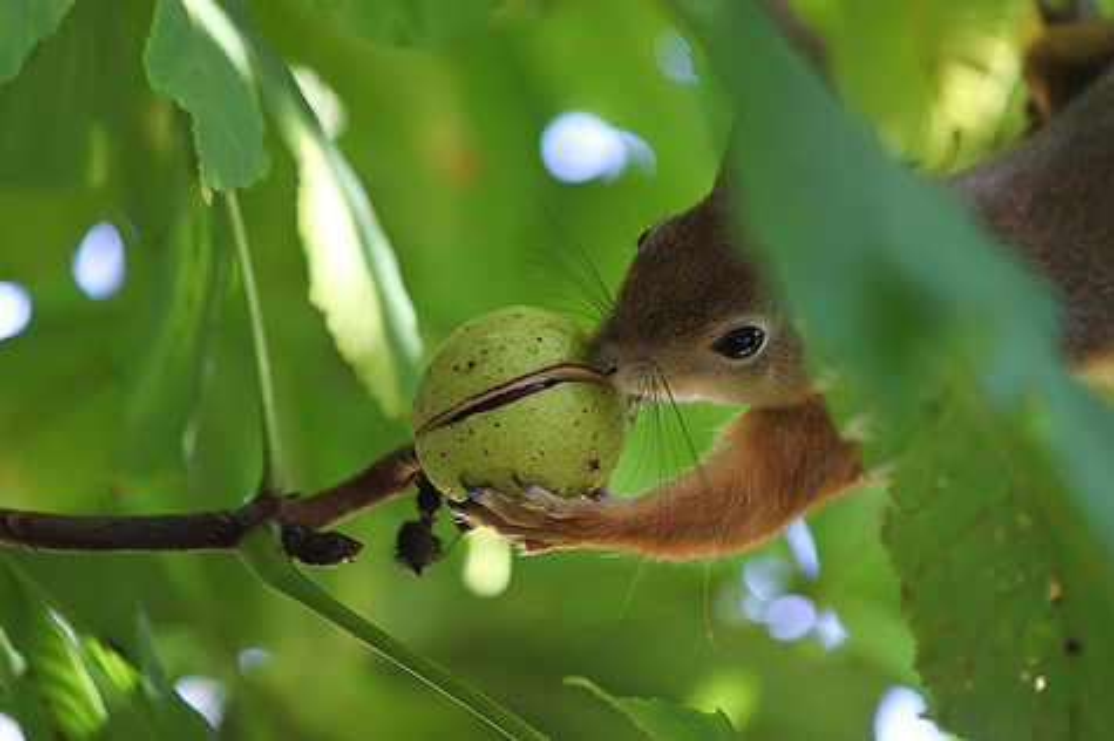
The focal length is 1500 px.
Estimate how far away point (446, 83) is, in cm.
43.0
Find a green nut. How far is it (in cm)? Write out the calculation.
Location: (517, 409)
Edges: (416, 397), (625, 420)
Size in pixels = sqrt((625 - 416)^2 + (420 - 397)^2) = 210 px
Physical size: about 3.9 cm
Depth = focal length * physical size / size in pixels = 1500 * 3.9 / 210 = 27.9 cm
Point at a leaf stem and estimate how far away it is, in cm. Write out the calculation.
Location: (261, 359)
Edges: (233, 193), (275, 493)
Size in pixels = sqrt((275 - 233)^2 + (493 - 193)^2) = 303 px
Physical size: about 5.8 cm
Depth = focal length * physical size / size in pixels = 1500 * 5.8 / 303 = 28.7 cm
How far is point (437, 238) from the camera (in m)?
0.424
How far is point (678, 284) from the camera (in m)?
0.336
